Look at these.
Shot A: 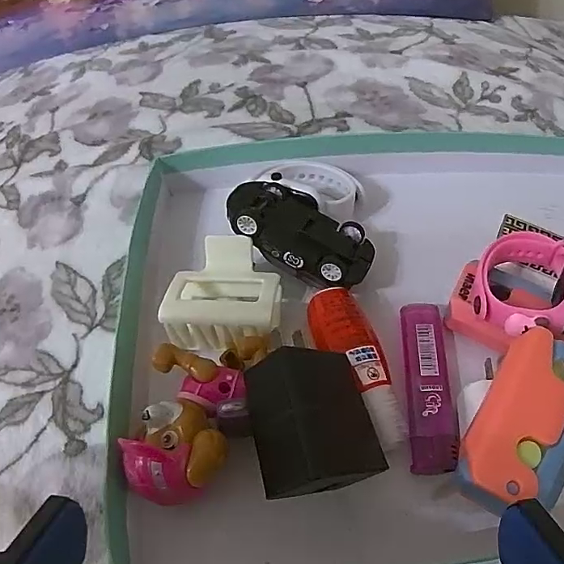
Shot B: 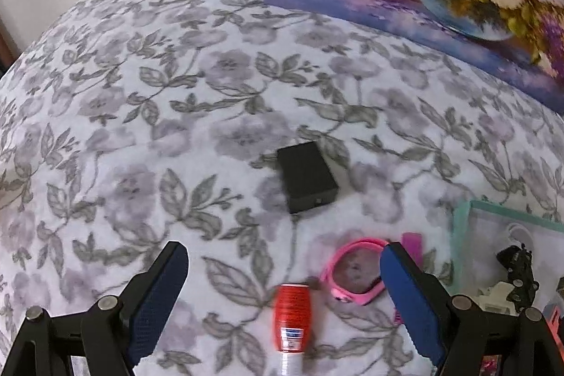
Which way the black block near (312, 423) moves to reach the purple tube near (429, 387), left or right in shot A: right.
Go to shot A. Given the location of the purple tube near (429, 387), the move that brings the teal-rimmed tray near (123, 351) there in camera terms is 13.5 cm right, 1.6 cm down and 0.7 cm back.
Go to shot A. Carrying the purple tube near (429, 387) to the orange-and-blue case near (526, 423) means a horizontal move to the right in the frame.
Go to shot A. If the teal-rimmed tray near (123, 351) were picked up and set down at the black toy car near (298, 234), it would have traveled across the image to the right.
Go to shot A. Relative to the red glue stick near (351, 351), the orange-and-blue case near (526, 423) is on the right in the image.
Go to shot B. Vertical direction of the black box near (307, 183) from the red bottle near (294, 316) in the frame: up
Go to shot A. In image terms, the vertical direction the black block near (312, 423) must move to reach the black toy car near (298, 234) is up.
